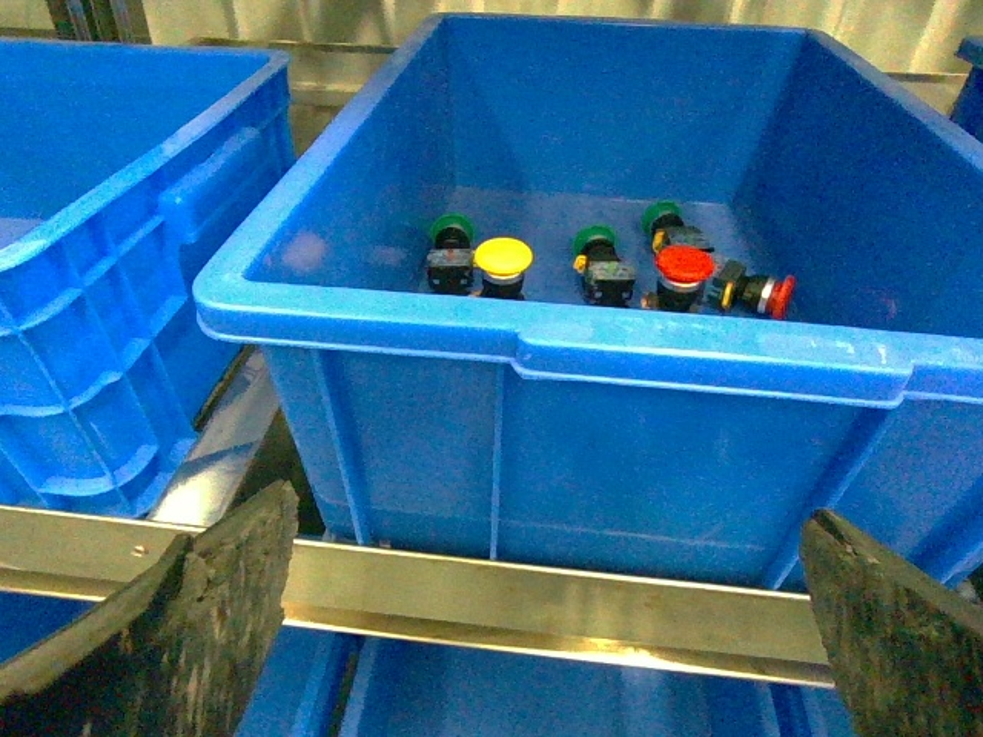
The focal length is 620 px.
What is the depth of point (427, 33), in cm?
51.2
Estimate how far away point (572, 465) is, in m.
0.25
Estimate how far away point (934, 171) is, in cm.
34.9
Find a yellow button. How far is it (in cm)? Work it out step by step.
Location: (499, 257)
Edge pixels: (475, 257), (532, 257)
Size in the image = 532 - 475 = 57 px
True size ≈ 4.1 cm
Distance from the camera = focal length · true size / size in the image = 620 · 4.1 / 57 = 44.6 cm
